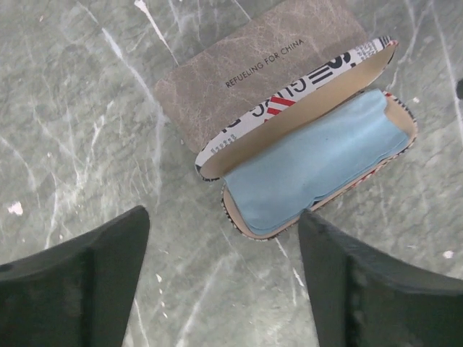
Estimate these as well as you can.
How much length does the light blue cloth at [326, 155] have?
(A) 13.5 centimeters
(B) 1.6 centimeters
(C) 6.6 centimeters
(D) 3.2 centimeters
A
Edge to edge, how wide is the light blue cloth at [326, 155]?
(A) 2.4 centimeters
(B) 8.2 centimeters
(C) 3.6 centimeters
(D) 5.4 centimeters
D
What is the distance between the camera and the light blue cloth at [326, 155]?
(A) 24.5 centimeters
(B) 14.2 centimeters
A
